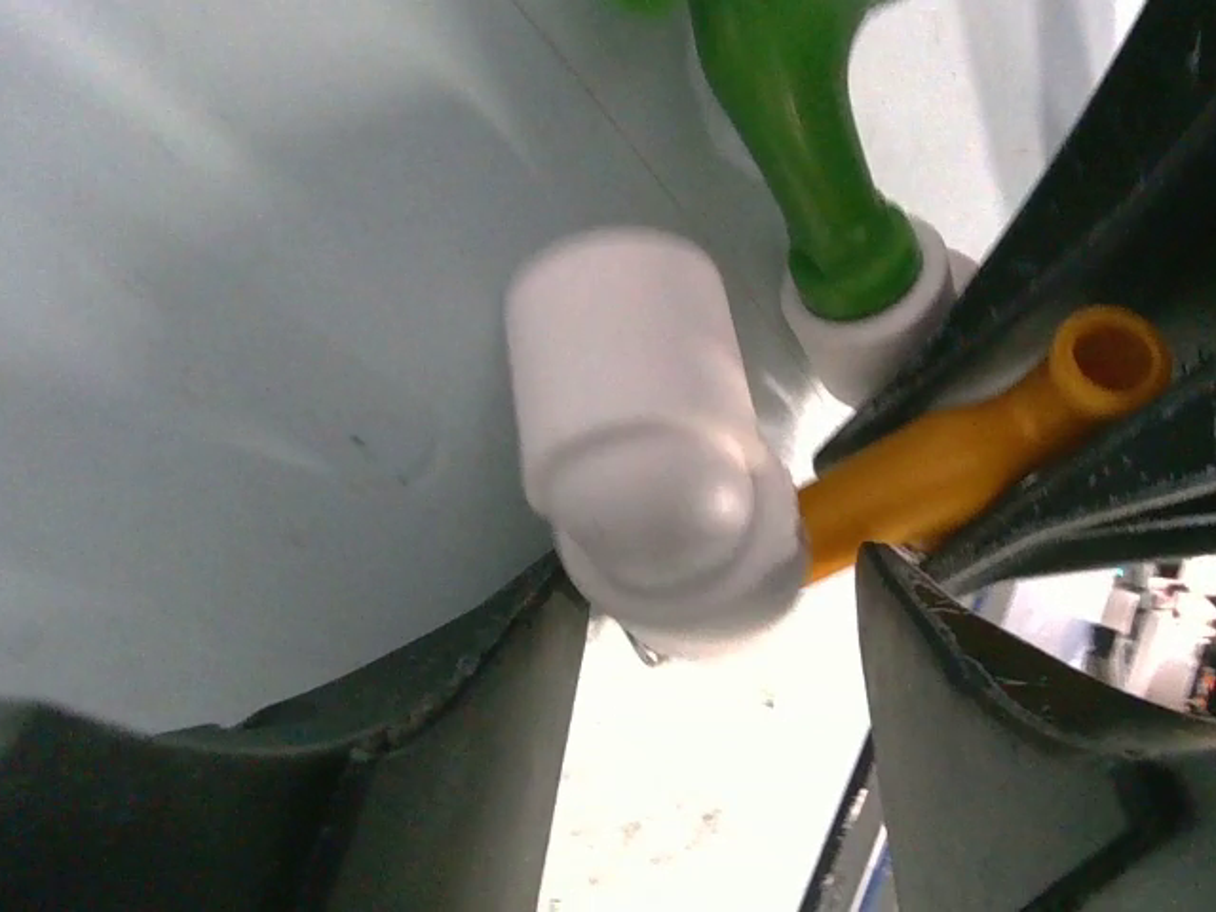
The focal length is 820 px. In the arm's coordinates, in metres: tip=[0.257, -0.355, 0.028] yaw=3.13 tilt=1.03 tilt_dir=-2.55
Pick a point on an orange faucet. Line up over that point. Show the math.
Orange faucet: pixel (909, 489)
Where the gripper would land: (714, 555)
Gap right in the image ~ 0.029 m
Gap up in the image ~ 0.009 m
Image right, in the arm's axes = (cos(yaw), sin(yaw)) = (cos(3.13), sin(3.13)) = (-1.000, 0.012)
Image up, in the arm's axes = (-sin(yaw), cos(yaw)) = (-0.012, -1.000)
Move = gap right * image right + gap up * image up = 0.029 * (-1.000, 0.012) + 0.009 * (-0.012, -1.000) = (-0.029, -0.009) m
New position = tip + move = (0.257, -0.355) + (-0.029, -0.009) = (0.228, -0.364) m
Distance to move = sqrt((-0.029)**2 + (-0.009)**2) = 0.030 m
Lined up already (within 0.02 m)? 0.030 >= 0.02, so no
